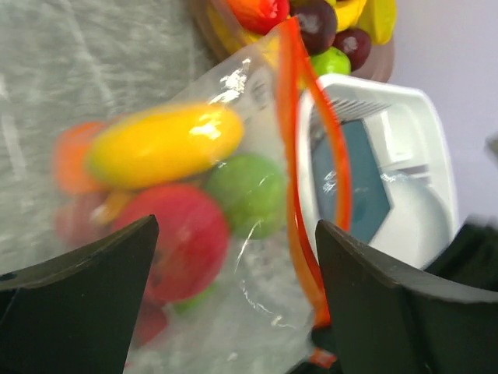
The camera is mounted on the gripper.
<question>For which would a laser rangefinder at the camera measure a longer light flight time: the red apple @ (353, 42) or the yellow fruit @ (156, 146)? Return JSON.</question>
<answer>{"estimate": "the red apple"}</answer>
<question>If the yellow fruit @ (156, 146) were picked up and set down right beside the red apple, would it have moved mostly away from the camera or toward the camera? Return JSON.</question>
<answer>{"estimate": "away from the camera"}</answer>
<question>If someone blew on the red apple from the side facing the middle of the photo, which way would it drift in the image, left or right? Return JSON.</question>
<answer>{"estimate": "right"}</answer>
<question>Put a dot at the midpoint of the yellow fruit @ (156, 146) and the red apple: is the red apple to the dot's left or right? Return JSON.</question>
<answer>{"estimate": "right"}</answer>
